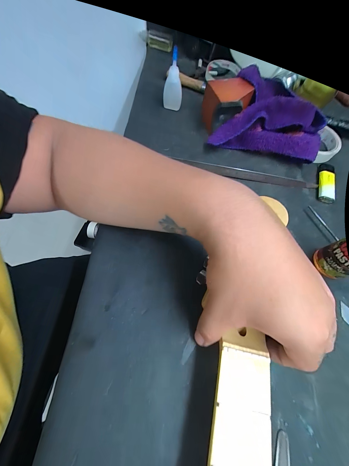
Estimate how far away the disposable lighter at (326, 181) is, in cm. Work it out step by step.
Edges: (326, 164), (326, 203)
Real size ≈ 6.3 cm
Size in pixels = 203 − 164 = 39 px
Focal length ≈ 180 px
Depth = focal length × real size ÷ size in pixels = 180 × 6.3 ÷ 39 = 29.1 cm
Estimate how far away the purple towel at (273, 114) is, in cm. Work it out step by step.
Edges: (228, 119), (314, 160)
Real size ≈ 15.6 cm
Size in pixels = √((314 − 228)² + (160 − 119)²) = 95 px
Depth = focal length × real size ÷ size in pixels = 180 × 15.6 ÷ 95 = 29.6 cm
